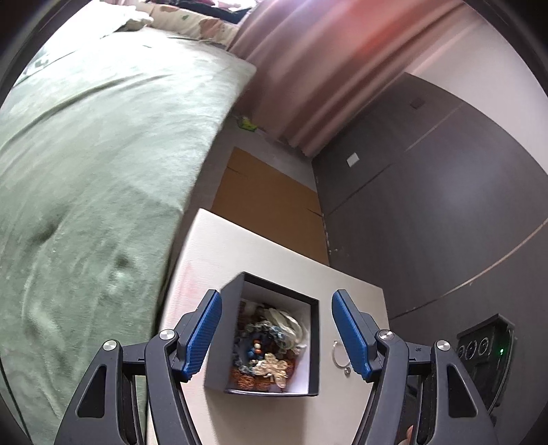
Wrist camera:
1. By how much does the camera's distance to pixel <232, 228> exceed its distance to pixel <98, 216>?
about 11.7 cm
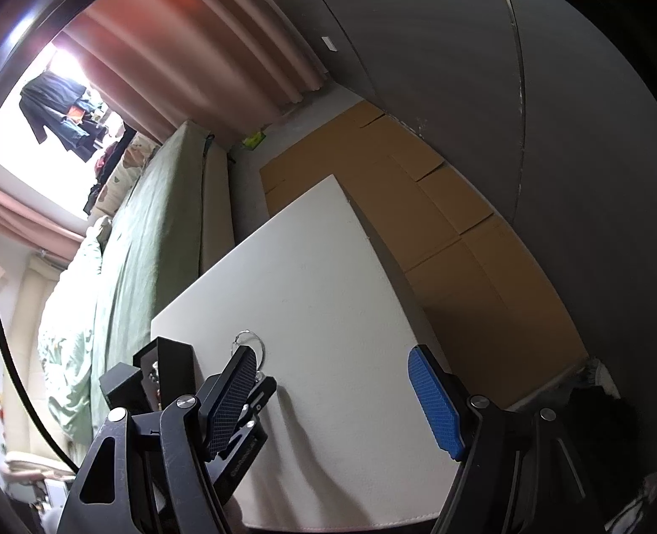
2. By how much does the camera's distance to pixel <140, 235> exceed its distance to pixel <526, 130>?
about 40.9 cm
